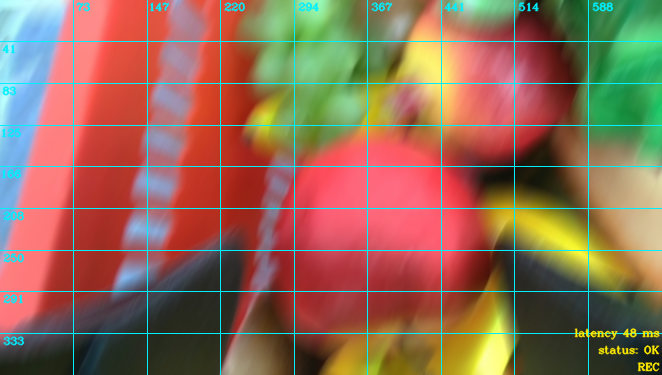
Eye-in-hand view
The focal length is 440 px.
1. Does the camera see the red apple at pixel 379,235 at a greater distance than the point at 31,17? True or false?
false
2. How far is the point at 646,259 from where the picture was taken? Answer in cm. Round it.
The distance between the camera and the point at 646,259 comes out to 14 centimeters.
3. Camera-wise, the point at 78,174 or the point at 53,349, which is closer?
In the comparison between the point at 78,174 and the point at 53,349, the closer to the camera is the point at 53,349.
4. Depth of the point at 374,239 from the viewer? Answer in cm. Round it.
From where the picture was taken, the point at 374,239 is about 13 centimeters away.
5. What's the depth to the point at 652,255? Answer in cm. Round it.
Looking through the camera, the point at 652,255 is about 14 centimeters away.
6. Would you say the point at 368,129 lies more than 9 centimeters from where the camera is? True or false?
true
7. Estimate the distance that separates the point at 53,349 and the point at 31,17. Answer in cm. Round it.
The straight-line distance between the point at 53,349 and the point at 31,17 is 49 centimeters.
